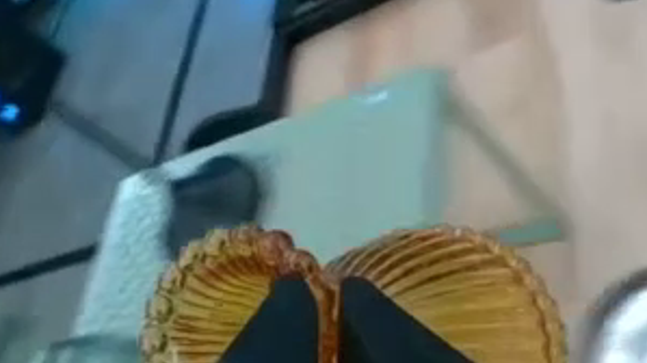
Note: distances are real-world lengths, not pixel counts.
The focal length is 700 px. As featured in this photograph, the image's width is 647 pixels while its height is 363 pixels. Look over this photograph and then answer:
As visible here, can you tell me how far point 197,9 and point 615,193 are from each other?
2.781 metres

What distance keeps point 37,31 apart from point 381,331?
4185 mm

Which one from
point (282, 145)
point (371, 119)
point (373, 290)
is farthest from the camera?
point (282, 145)

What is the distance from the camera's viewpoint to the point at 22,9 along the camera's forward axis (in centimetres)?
396.0

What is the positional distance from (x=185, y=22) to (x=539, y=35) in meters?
2.648

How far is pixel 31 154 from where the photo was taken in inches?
129.14

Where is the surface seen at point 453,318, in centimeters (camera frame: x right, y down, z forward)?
(2.1, 2.3, 11.9)

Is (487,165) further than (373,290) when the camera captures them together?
Yes

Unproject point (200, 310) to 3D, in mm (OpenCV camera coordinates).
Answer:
(-21, 22, 119)

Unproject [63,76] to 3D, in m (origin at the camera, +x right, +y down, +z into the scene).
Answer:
(-1.365, -0.551, 3.577)

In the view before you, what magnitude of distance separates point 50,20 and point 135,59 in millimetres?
1325

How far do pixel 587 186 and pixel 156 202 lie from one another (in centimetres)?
25.8

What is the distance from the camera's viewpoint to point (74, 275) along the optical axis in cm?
236.2

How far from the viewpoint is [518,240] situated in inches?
17.38

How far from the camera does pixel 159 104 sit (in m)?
2.736

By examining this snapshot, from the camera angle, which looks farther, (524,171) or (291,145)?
(524,171)

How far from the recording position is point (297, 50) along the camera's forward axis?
70.8cm

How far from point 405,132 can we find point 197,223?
114mm

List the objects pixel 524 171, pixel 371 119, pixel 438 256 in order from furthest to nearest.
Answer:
pixel 524 171 → pixel 371 119 → pixel 438 256

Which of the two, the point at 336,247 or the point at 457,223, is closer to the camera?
the point at 336,247

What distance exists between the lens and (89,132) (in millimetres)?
3009

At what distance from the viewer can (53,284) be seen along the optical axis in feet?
7.895

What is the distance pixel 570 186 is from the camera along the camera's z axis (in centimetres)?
44.0
